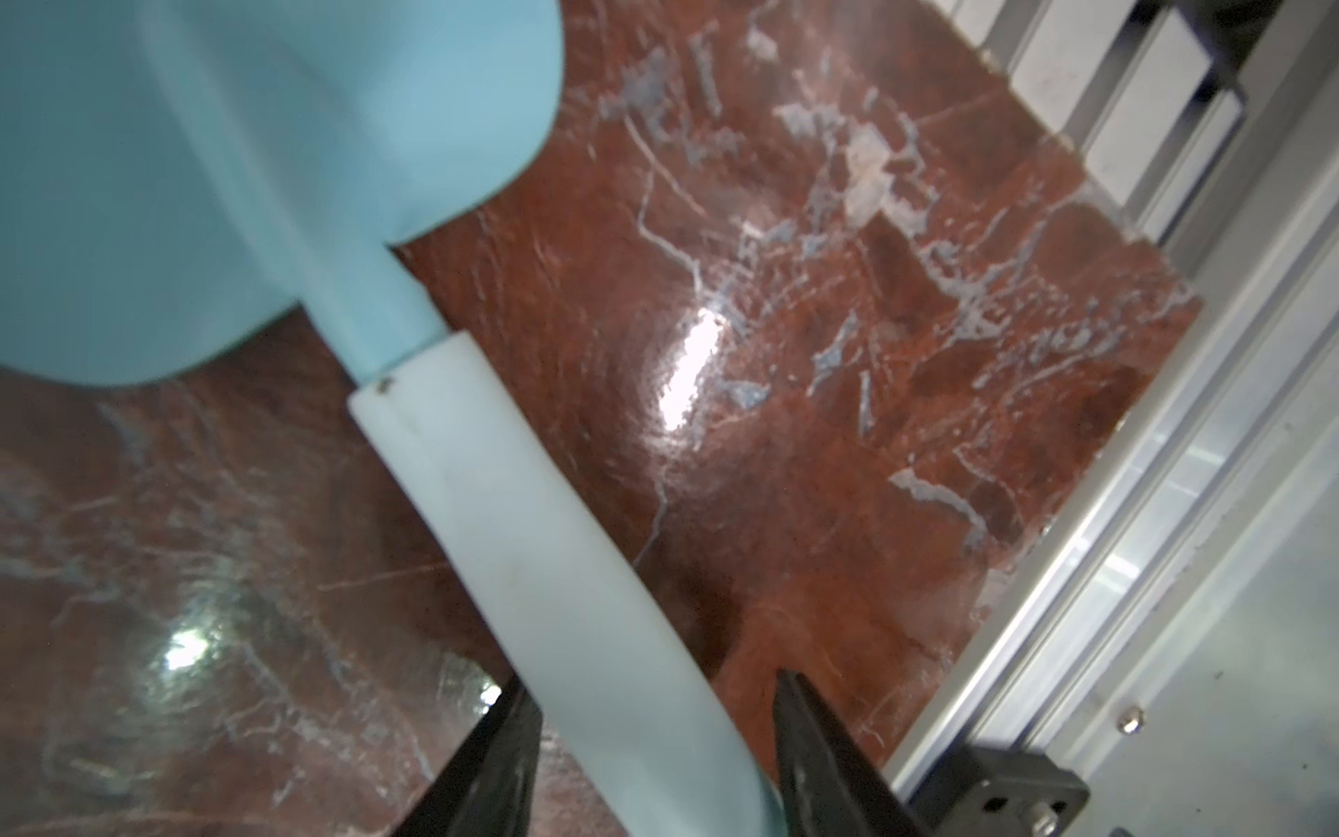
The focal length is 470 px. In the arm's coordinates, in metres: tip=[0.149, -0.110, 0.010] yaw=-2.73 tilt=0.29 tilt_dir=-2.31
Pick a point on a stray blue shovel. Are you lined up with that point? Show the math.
Stray blue shovel: at (507, 521)
Spot straight below the gripper: (660, 687)
Offset right in the picture ~ -0.024 m
Offset up in the picture ~ 0.047 m
Picture right, in the arm's axes = (cos(yaw), sin(yaw)) = (cos(-2.73), sin(-2.73)) = (-0.916, -0.400)
Picture up, in the arm's axes = (-sin(yaw), cos(yaw)) = (0.400, -0.916)
Move = offset right * picture right + offset up * picture up = -0.024 * (-0.916, -0.400) + 0.047 * (0.400, -0.916) = (0.041, -0.033) m
Goal = tip + move = (0.149, -0.110) + (0.041, -0.033) = (0.190, -0.143) m
Distance to move = sqrt(0.041**2 + (-0.033)**2) = 0.053 m
Lined up (within 0.02 m)? 0.053 >= 0.02, so no
